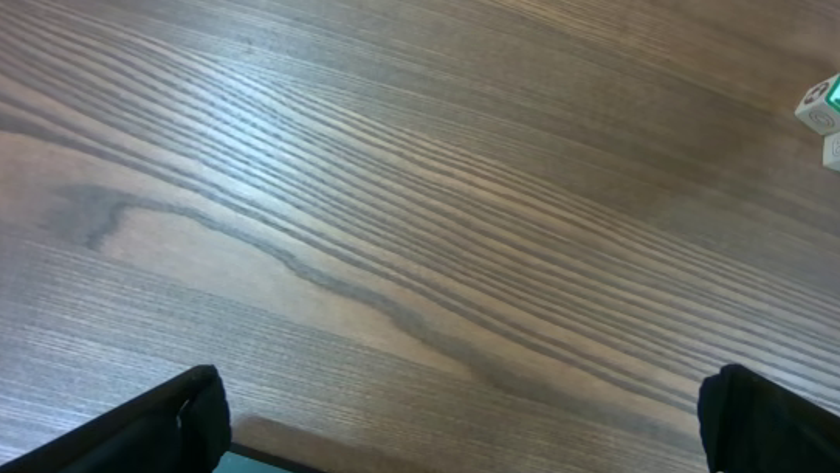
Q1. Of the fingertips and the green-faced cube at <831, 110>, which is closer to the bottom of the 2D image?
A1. The fingertips.

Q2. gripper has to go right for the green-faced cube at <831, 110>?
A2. Yes.

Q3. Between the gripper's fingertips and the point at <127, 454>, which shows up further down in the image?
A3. The point at <127, 454>.

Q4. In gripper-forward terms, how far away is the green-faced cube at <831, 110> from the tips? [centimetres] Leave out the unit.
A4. 29.7

